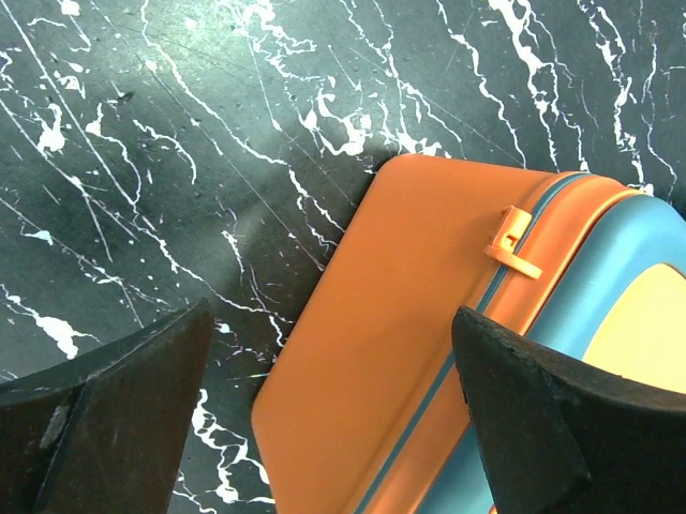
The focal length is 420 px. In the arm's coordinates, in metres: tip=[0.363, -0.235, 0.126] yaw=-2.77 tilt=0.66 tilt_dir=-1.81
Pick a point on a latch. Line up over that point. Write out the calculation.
Latch: at (516, 222)
Where the gripper would land: (256, 234)
Gap right in the picture ~ 0.064 m
Gap up in the picture ~ 0.031 m
Picture right, in the arm's axes = (cos(yaw), sin(yaw)) = (cos(-2.77), sin(-2.77)) = (-0.932, -0.363)
Picture up, in the arm's axes = (-sin(yaw), cos(yaw)) = (0.363, -0.932)
Move = gap right * picture right + gap up * picture up = 0.064 * (-0.932, -0.363) + 0.031 * (0.363, -0.932) = (-0.048, -0.052) m
New position = tip + move = (0.363, -0.235) + (-0.048, -0.052) = (0.315, -0.287) m
Distance to move = sqrt((-0.048)**2 + (-0.052)**2) = 0.071 m
Lined up to begin with (within 0.02 m)? 0.071 >= 0.02, so no
